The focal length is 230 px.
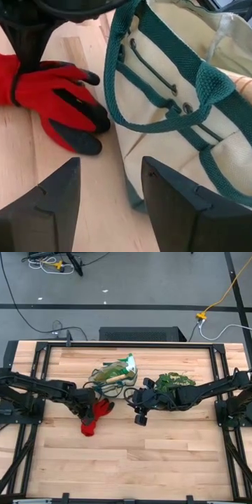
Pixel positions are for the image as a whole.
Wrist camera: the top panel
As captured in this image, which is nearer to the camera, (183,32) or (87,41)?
(183,32)

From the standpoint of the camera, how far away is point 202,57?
25.6 cm

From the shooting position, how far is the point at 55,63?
0.913ft

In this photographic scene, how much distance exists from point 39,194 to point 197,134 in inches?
5.37

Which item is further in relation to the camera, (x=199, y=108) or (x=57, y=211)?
(x=199, y=108)

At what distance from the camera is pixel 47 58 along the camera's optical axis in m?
0.331

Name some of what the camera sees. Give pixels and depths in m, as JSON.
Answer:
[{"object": "red gloves", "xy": [33, 94], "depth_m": 0.245}]

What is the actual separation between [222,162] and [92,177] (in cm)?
13.8

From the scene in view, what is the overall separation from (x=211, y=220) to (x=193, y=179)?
0.132 meters

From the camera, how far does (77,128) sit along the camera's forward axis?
25.4 centimetres

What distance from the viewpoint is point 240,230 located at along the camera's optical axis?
0.163 feet

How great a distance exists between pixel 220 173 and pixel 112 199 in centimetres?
12.1

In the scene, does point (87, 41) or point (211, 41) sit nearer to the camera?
point (211, 41)

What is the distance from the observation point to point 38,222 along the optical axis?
0.142ft

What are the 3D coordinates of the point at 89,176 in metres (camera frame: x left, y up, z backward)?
(0.042, -0.056, -0.252)

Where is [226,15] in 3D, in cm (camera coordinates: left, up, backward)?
(-8.9, 10.0, -22.1)

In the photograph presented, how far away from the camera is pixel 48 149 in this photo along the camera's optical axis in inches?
10.03

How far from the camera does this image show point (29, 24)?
0.680 ft
